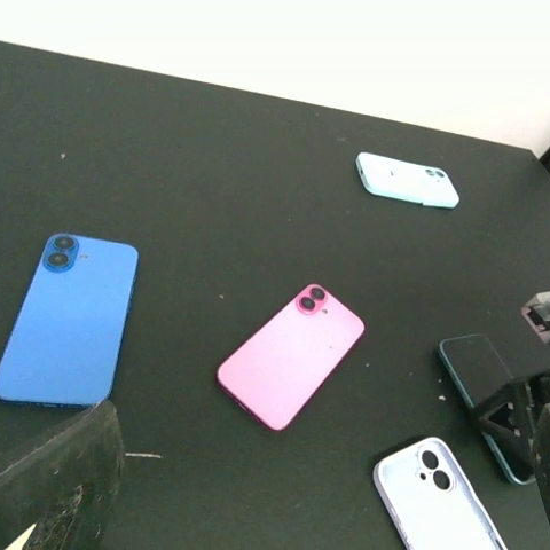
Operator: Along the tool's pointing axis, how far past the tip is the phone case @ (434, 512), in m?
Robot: 0.166m
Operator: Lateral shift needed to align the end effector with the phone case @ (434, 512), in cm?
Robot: 8.2cm to the right
